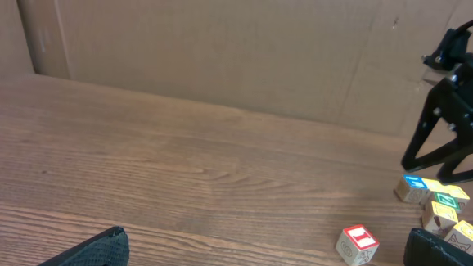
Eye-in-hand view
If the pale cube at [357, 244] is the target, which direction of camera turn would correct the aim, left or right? right
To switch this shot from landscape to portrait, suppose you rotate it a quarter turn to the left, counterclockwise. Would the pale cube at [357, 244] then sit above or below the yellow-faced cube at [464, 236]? below
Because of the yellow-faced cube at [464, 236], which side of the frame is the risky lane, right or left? right
